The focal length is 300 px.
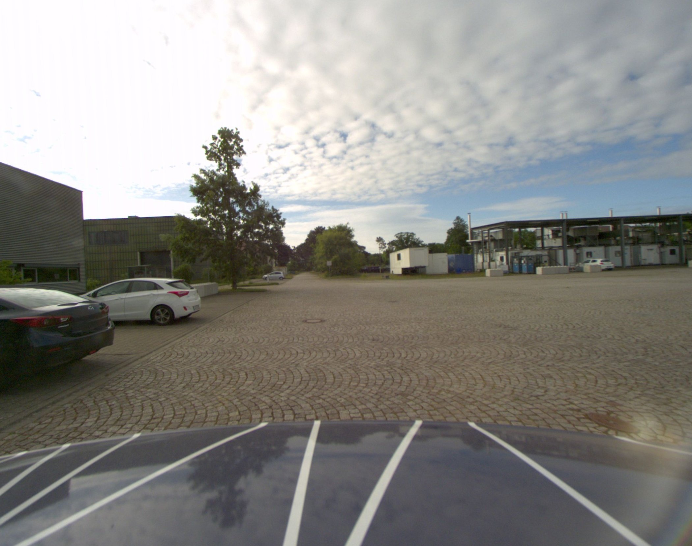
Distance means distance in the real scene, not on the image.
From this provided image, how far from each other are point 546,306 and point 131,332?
15.0 m

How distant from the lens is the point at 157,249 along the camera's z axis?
4176cm

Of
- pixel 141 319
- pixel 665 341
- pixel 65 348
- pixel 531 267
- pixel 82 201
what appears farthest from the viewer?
pixel 531 267

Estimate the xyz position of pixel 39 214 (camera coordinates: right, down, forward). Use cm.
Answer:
(-2096, -398, 1848)

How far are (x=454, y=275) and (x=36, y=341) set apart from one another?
141 ft

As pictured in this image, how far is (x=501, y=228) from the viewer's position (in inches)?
1688

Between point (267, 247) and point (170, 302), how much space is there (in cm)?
1732

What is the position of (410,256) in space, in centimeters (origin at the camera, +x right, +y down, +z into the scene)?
(780, -203, 3881)

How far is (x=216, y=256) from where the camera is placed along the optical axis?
21615mm

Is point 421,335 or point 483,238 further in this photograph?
point 483,238

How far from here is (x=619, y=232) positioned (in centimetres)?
4629

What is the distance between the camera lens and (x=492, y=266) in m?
45.1

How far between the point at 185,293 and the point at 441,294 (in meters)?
15.6

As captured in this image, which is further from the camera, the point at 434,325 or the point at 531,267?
the point at 531,267

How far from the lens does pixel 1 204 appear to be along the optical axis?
52.2 ft

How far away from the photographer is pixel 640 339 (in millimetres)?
7375

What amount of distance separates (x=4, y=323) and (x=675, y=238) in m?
74.9

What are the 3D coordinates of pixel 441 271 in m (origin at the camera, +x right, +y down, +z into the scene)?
(12.81, -0.25, 42.60)

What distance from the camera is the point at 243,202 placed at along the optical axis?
80.3 ft

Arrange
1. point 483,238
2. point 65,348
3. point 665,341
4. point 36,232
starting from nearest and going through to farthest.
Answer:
point 65,348
point 665,341
point 36,232
point 483,238

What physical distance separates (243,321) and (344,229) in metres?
49.9

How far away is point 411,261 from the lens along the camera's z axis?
38846 mm

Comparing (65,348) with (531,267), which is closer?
(65,348)
